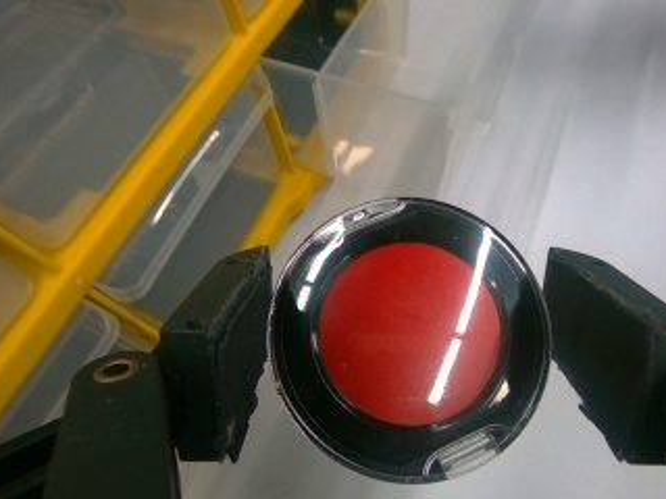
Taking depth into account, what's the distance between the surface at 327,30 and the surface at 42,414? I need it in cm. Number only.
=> 28.7
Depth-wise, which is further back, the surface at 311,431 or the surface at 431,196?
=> surface at 431,196
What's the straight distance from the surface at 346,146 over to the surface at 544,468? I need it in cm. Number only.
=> 18.7
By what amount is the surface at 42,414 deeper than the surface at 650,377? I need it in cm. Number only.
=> 8.9
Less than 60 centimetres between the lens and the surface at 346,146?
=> Yes
